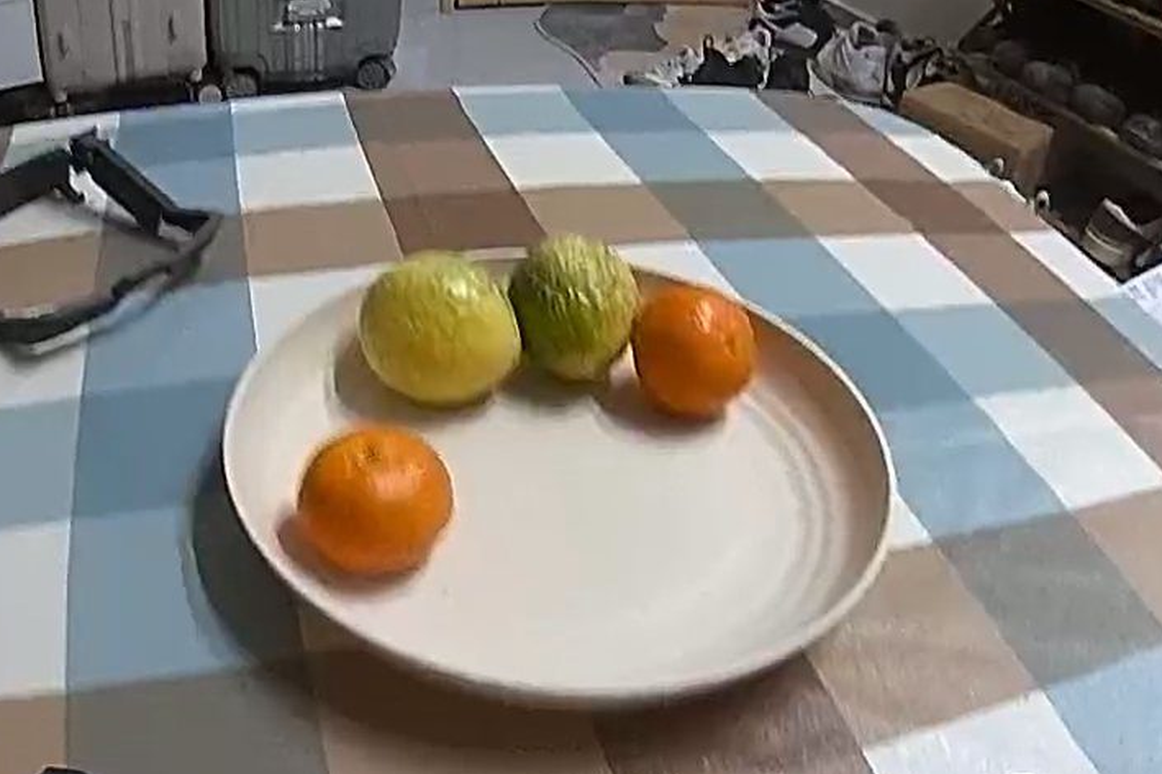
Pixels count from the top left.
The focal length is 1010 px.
Operator: With the gripper camera view in mind, would the lemon at column 433, row 320 be wider than 10 cm?
Robot: no
Operator: If the robot picked up the cream plate at column 625, row 558, which horizontal direction would it need to carry it to reach the lemon at column 433, row 320?
Robot: left
Operator: Someone wants to drag the cream plate at column 625, row 558 to the orange at column 379, row 499. Do they drag it right or left in the picture?
Robot: left
Operator: Is the orange at column 379, row 499 wider than a width of 9 cm?
Robot: no
Operator: Which way in the image, up or down, should the robot move the cream plate at column 625, row 558 to put it at the lemon at column 433, row 320?
Robot: up
